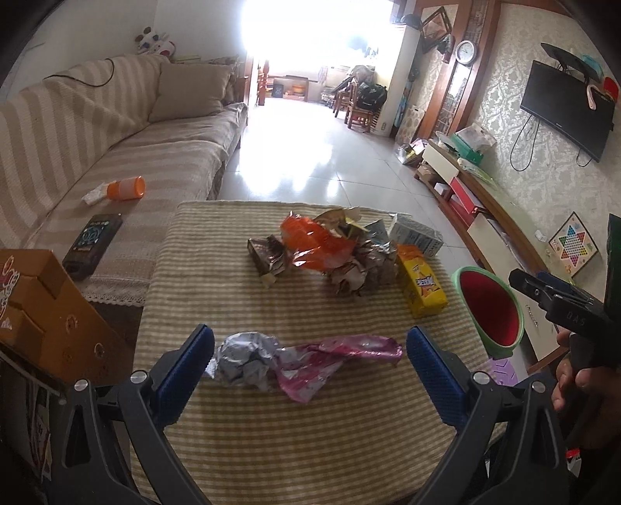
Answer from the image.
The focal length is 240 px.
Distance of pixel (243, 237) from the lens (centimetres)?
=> 39.7 centimetres.
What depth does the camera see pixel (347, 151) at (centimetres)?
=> 205.3 centimetres.
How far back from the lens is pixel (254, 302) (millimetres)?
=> 317 millimetres.
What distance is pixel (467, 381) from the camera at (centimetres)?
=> 6.4 centimetres.
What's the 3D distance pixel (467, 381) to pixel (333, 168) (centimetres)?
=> 181.5 centimetres.
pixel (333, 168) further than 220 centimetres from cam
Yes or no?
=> No.
